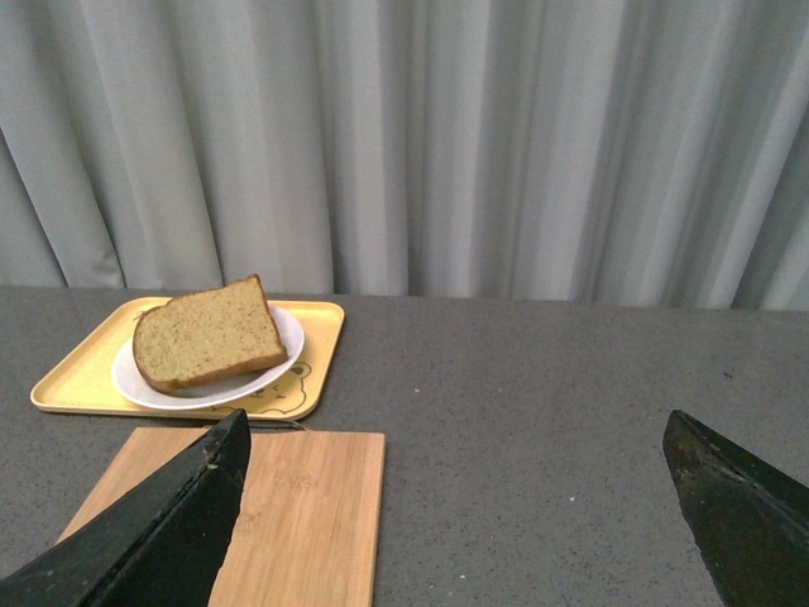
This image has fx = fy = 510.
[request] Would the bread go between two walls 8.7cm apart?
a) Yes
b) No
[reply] b) No
